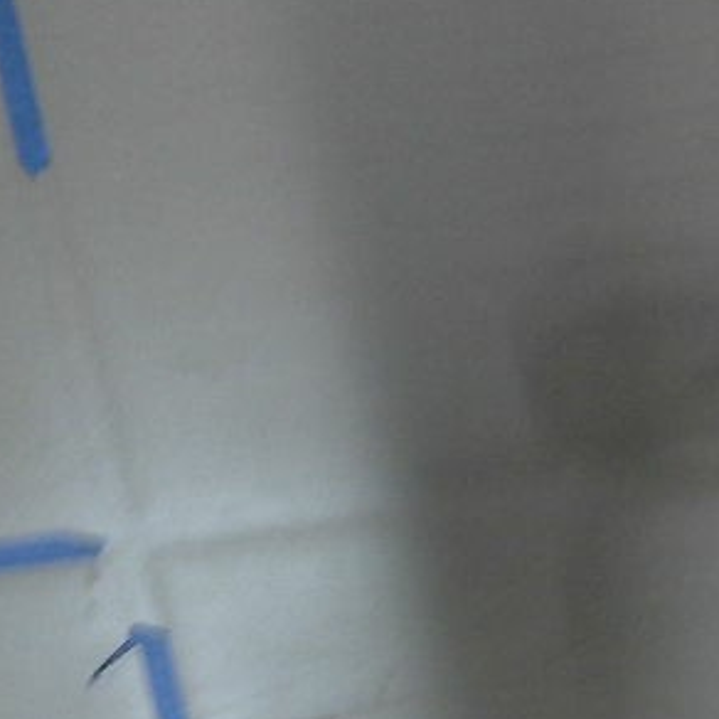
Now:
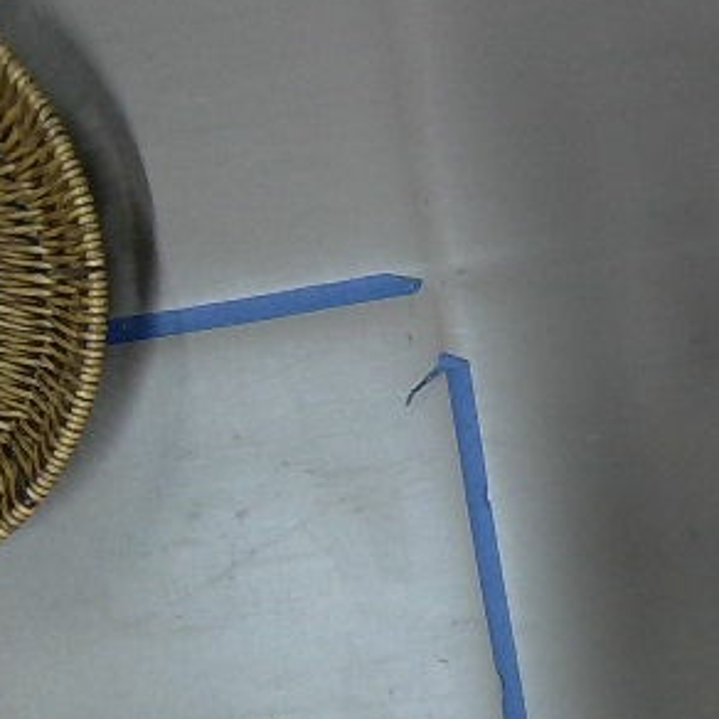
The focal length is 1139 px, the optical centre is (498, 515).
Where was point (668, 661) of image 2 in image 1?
out of view
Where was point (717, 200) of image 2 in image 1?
[465, 455]
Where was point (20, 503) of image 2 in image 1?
out of view
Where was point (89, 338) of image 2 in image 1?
out of view
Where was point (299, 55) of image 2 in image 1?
out of view
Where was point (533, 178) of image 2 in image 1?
[239, 424]
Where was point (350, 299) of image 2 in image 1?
[18, 560]
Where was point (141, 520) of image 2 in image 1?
out of view
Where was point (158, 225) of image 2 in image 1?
out of view
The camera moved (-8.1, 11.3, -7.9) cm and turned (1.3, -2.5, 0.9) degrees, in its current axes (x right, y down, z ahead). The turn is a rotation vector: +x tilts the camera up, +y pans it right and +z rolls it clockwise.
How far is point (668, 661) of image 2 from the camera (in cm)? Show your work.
Same point in image 1: out of view, so can't triangulate
Estimated depth ≈ 48.5 cm
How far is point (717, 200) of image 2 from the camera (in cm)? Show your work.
Same point in image 1: (465, 455)
Lens distortion: small
With the camera's turn undone = (465, 455) rotated by (-1.3, 2.5, -0.9) degrees = (514, 481)
Parallax in y = 481 − 200 = 281 px
Pixels from centre = 481 − 515 = -34 px
Depth = (focal length × move down − pixels from centre × move ahead) / parallax = (1139 × 11.3 − (-34) × (-7.9)) / 281 = (12870.7 − 268.6) / 281 = 12602.1 / 281 = 44.8 cm
